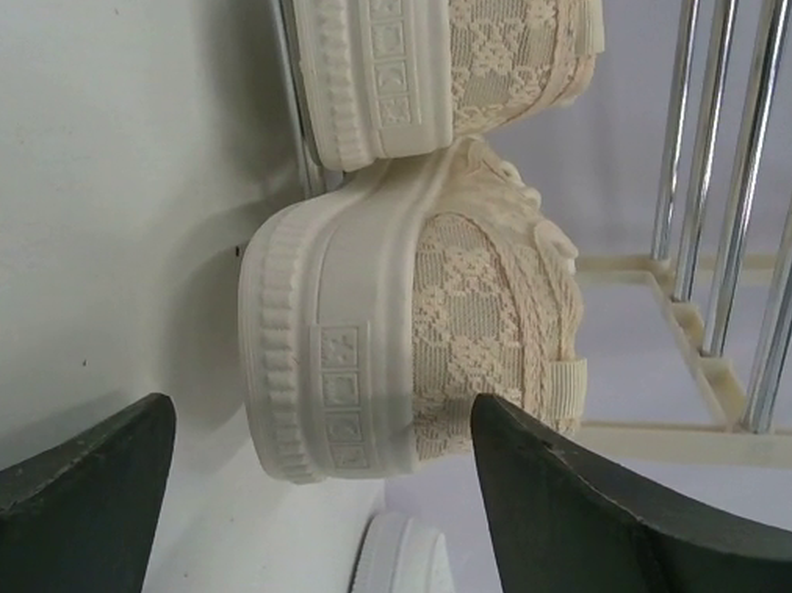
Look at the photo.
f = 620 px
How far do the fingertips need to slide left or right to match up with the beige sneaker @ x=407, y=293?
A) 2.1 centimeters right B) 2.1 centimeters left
A) 2.1 centimeters right
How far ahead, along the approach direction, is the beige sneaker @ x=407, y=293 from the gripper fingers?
2.2 centimeters
